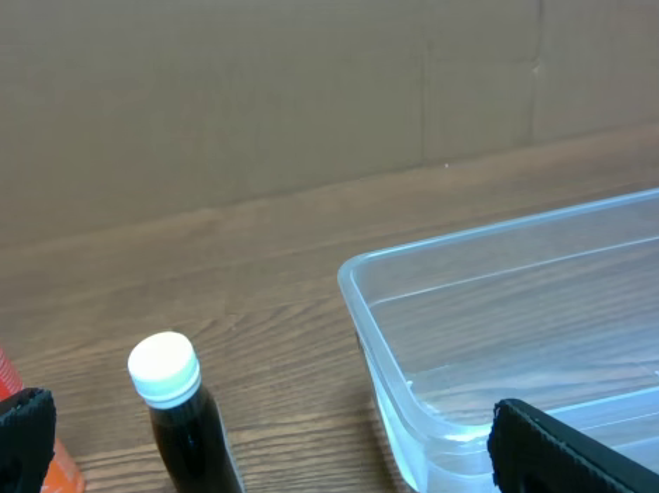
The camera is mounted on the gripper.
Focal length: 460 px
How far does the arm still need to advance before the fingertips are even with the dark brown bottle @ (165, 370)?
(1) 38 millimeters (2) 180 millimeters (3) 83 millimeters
3
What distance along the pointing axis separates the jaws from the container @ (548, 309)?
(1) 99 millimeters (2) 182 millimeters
2
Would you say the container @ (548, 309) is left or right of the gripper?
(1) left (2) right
2
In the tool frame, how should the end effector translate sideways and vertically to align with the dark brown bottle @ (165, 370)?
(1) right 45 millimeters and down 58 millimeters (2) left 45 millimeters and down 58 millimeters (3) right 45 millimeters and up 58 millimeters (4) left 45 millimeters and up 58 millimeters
2
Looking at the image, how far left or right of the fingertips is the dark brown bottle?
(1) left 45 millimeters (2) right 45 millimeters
1
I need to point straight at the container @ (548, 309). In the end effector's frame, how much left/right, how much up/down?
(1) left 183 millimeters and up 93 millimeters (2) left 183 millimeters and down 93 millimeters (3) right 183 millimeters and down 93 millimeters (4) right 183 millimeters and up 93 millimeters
3
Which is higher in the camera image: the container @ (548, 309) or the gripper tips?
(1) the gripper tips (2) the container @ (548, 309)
2
